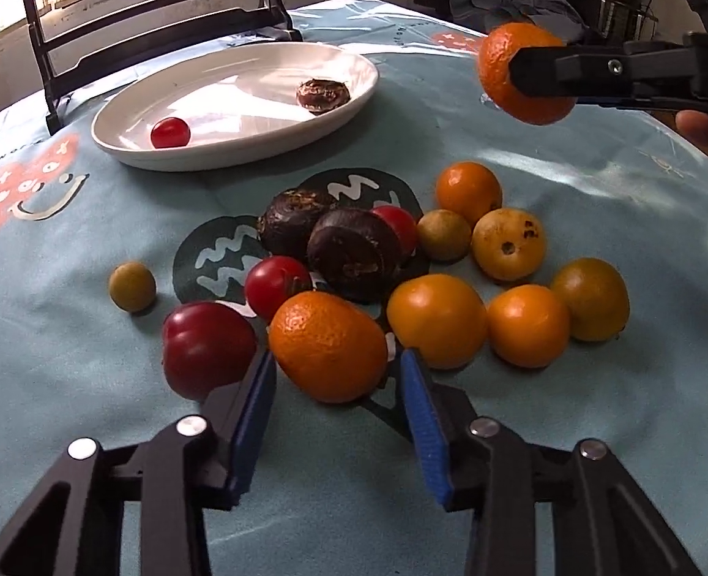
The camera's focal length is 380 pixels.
Work out how far point [500, 263] is from the camera's viewpoint. I need it in cm. Format: JSON
=> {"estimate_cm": 17}
Which sits closer to the camera, point [417, 126] or point [476, 315], in this frame? Format: JSON
=> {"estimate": "point [476, 315]"}
Which of point [223, 132] and point [443, 6] is the camera farther from? Format: JSON
=> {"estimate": "point [443, 6]"}
Depth estimate for point [371, 37], please. I need it in cm. Format: JSON
=> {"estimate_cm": 44}
